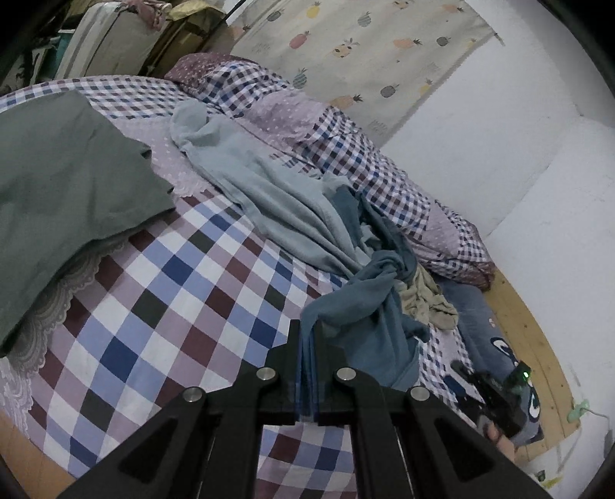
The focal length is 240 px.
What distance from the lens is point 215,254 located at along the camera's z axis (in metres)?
0.239

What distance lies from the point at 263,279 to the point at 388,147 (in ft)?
4.233

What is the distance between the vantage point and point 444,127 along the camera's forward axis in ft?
3.482

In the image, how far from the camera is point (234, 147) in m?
0.445

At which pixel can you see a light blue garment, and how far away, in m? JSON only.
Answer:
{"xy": [261, 184], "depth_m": 0.371}

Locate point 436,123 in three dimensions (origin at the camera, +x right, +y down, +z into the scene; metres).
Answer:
(0.798, -0.852, 1.060)

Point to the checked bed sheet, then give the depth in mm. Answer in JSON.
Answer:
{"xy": [162, 292], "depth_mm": 174}

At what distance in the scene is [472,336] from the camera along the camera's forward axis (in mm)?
808

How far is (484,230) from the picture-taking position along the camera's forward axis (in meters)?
1.374

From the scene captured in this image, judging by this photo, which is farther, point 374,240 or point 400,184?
point 400,184

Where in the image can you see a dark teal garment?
[368, 292]

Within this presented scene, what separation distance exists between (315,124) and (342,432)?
2.886ft

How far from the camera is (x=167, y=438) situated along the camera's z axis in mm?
46

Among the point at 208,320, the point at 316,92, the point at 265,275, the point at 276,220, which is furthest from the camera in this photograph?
the point at 316,92

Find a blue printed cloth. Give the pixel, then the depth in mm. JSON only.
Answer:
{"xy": [476, 326], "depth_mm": 841}

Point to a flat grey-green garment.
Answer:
(58, 173)

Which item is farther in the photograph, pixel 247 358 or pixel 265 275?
pixel 265 275

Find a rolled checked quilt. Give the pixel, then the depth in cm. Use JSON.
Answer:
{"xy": [345, 150], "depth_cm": 81.4}

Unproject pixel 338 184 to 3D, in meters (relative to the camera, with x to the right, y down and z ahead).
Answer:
(0.088, -0.200, 0.554)

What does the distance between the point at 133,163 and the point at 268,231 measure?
21.2cm

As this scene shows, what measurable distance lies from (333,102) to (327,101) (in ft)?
0.120

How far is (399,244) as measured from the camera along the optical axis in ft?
1.797

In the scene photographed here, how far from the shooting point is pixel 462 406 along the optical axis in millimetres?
298
